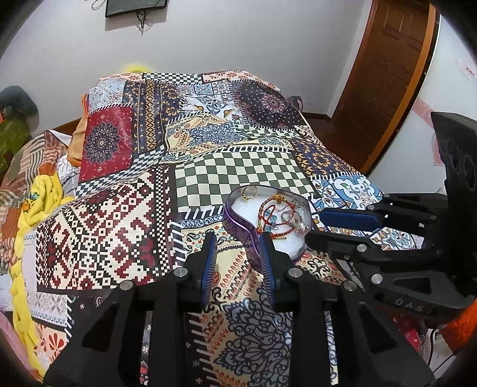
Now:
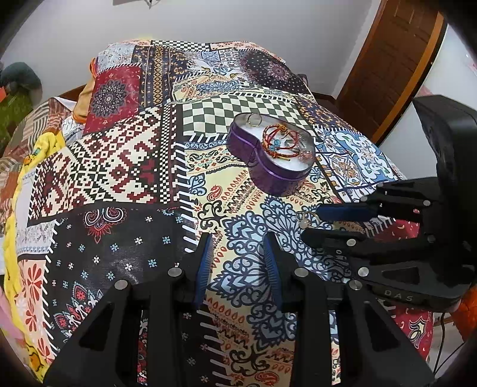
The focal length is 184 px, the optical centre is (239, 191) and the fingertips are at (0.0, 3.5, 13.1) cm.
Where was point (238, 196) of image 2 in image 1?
[236, 283]
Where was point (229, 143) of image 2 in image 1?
[225, 219]
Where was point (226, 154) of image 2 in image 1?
[222, 234]
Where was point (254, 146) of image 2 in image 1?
[250, 231]
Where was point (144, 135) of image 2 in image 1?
[139, 209]
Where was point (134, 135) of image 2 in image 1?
[128, 210]
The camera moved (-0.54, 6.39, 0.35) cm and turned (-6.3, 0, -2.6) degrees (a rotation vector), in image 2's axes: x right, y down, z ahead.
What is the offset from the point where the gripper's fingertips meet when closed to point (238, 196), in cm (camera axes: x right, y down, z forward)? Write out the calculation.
Same point in image 1: (236, 283)
Lens distortion: too large to triangulate
Estimated depth ≈ 16.2 cm
Right of the camera = (x - centre x) · depth / focal length = (238 - 239) · 16.2 / 184 = -0.1 cm
Down from the camera = (y - centre y) · depth / focal length = (196 - 191) · 16.2 / 184 = 0.4 cm
Offset = (right, down, depth) - fingertips = (-0.1, 0.4, 16.2) - (0.0, 3.5, 13.1) = (-0.1, -3.1, 3.1) cm
Between the fingers? no
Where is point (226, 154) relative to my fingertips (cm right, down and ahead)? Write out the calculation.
Same point in image 1: (222, 234)
Lens distortion: small
Without the rotation = (222, 234) rotated by (6.3, 0, 2.6) degrees = (221, 212)
Shift in y = 212 - 154 = 58 px
Pixels from centre = 212 - 191 = 21 px
Depth = (focal length · move down - pixels from centre · move ahead) / shift = (184 · 6.39 - 21 · 0.35) / 58 = (1175.76 - 7.35) / 58 = 1168.41 / 58 = 20.1 cm
Right of the camera = (x - centre x) · depth / focal length = (226 - 239) · 20.1 / 184 = -1.4 cm
Down from the camera = (y - centre y) · depth / focal length = (154 - 191) · 20.1 / 184 = -4.0 cm
Offset = (right, down, depth) - fingertips = (-1.4, -4.0, 20.1) - (0.0, 3.5, 13.1) = (-1.4, -7.5, 7.0) cm
Between the fingers? no
